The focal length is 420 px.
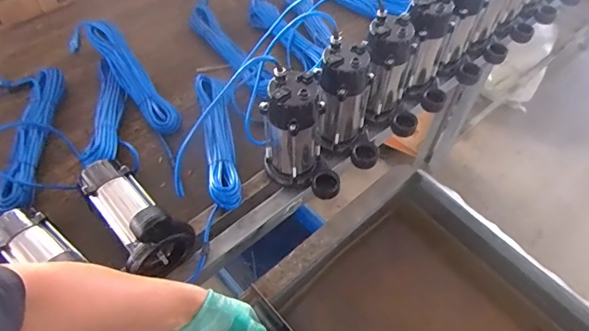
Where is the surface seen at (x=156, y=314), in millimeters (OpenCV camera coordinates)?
(-173, 187, 530)

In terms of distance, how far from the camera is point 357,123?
874 millimetres

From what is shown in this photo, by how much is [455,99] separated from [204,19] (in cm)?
85.6

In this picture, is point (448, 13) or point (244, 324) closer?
point (244, 324)

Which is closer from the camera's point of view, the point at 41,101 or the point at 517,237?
the point at 41,101

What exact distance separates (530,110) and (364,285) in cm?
191.7

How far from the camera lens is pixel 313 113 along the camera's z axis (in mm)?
713

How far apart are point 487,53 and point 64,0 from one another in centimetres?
115.3

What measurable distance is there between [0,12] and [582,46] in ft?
8.631

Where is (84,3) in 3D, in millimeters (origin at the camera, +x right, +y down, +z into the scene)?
(-600, -462, 1198)

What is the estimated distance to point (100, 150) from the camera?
82.4cm

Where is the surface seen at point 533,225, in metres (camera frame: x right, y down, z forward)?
(0.923, 0.234, 1.590)

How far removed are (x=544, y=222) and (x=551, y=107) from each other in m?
0.941

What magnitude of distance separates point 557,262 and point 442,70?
3.716 ft

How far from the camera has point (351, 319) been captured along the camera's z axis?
979 mm

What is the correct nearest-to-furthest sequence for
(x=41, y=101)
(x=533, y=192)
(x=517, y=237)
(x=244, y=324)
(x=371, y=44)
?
(x=244, y=324)
(x=371, y=44)
(x=41, y=101)
(x=517, y=237)
(x=533, y=192)

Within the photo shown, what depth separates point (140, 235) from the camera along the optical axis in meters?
0.643

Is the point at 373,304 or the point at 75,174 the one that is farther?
the point at 373,304

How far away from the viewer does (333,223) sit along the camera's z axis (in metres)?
0.812

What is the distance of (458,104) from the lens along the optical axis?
4.626ft

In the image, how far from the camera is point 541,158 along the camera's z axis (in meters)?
2.110

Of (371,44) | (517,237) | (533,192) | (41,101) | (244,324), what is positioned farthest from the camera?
(533,192)

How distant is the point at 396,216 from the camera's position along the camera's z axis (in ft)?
3.369
